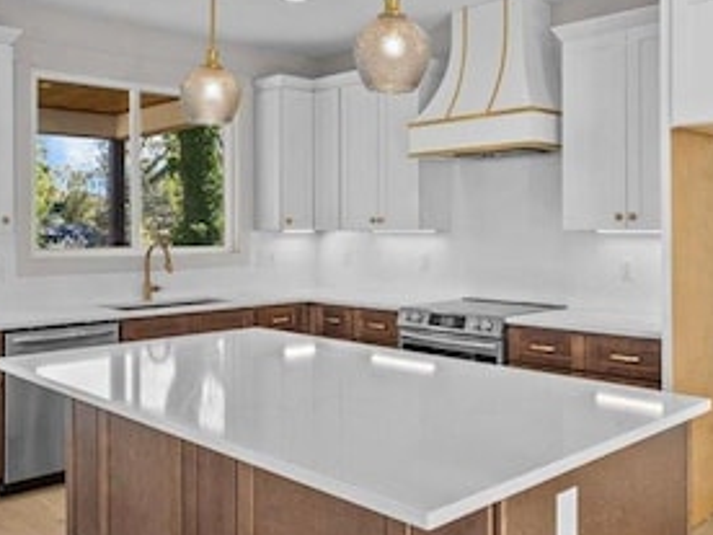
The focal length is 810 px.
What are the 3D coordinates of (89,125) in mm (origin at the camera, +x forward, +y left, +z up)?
(5126, 1688, 905)

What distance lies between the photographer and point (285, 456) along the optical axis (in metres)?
1.77

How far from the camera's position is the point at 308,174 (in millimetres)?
5749

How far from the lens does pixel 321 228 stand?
5689 mm

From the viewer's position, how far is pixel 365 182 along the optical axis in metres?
5.38

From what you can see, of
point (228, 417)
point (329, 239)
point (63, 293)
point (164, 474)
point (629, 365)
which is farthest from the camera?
point (329, 239)

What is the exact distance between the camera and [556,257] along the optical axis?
468cm

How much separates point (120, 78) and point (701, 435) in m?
3.95

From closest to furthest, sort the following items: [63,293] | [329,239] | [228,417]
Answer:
[228,417] → [63,293] → [329,239]

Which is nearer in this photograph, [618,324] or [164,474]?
[164,474]

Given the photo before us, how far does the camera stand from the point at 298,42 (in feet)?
18.5

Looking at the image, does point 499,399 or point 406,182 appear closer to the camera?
point 499,399

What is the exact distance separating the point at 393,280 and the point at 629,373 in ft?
7.30

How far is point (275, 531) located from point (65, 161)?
3.54 metres

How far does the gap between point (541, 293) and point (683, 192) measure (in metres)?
1.37

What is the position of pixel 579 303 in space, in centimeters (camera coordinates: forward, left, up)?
(457, -127, -20)

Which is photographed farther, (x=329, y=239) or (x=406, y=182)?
(x=329, y=239)

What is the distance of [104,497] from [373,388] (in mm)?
1173

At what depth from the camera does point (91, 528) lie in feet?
10.0

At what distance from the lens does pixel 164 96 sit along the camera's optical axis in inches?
214

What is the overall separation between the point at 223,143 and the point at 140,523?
3.51 m

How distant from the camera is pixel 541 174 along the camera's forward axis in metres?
4.74

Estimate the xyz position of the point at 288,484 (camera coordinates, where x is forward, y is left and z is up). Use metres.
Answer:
(2.12, 0.17, -0.55)
